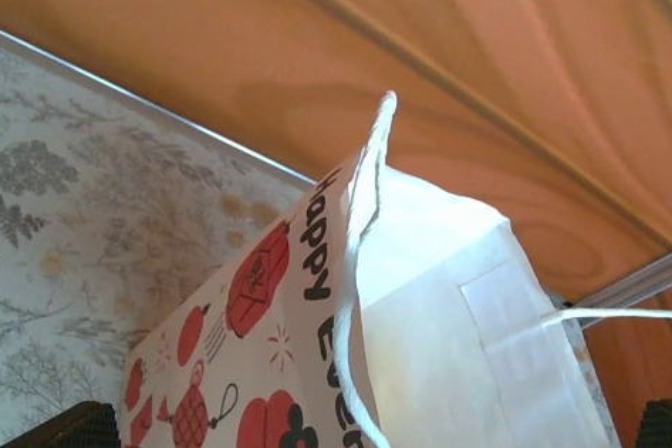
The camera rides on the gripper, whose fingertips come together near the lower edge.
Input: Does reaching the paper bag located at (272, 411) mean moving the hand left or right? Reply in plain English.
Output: Looks like left.
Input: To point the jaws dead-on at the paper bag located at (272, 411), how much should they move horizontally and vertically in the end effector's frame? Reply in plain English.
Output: Move the gripper 43 mm left and 96 mm down.
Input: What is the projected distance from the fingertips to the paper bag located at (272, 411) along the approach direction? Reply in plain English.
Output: Roughly 103 mm ahead of the tips.
